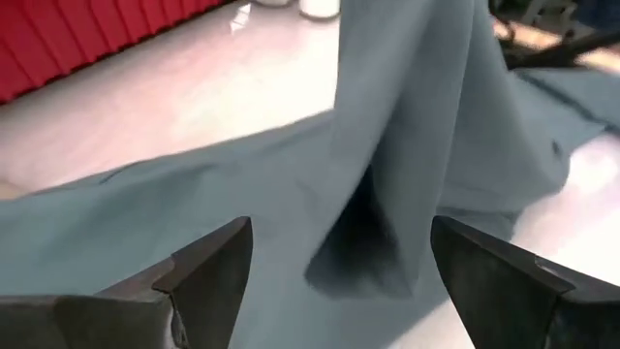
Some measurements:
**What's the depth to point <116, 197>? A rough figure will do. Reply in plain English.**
Point <116, 197> lies at roughly 244 mm from the camera.

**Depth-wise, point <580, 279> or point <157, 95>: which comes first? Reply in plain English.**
Of point <580, 279> and point <157, 95>, the shallower in depth is point <580, 279>.

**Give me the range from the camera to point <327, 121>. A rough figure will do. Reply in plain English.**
Point <327, 121> is at a depth of 363 mm.

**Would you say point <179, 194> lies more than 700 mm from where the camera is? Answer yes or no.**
No

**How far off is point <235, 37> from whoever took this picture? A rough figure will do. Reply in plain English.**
From the viewpoint of this photo, point <235, 37> is 509 mm away.

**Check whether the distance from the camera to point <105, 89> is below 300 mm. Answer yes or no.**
No

